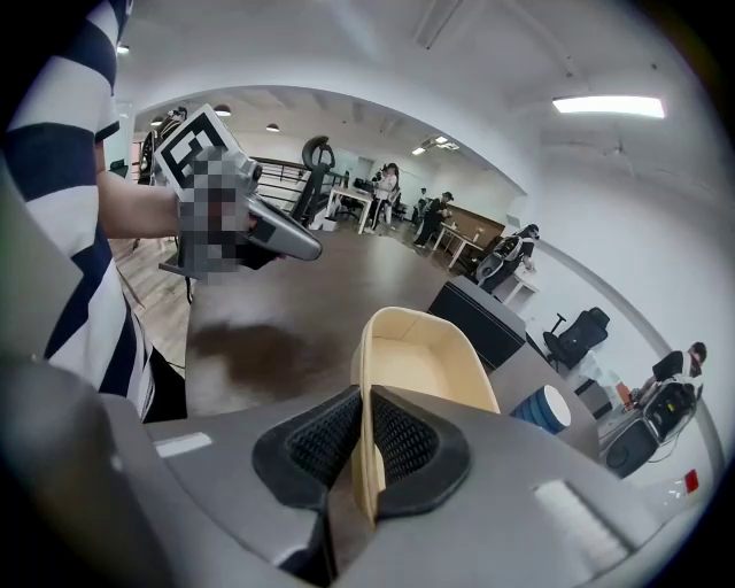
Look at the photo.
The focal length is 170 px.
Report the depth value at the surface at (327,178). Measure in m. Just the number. 3.1
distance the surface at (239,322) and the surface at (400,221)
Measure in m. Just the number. 5.7
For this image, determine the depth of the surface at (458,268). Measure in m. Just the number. 4.4
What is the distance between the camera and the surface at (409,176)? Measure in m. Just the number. 4.9
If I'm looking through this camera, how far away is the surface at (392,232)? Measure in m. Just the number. 4.3
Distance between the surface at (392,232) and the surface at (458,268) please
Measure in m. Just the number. 2.1
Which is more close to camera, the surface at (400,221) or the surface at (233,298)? surface at (233,298)
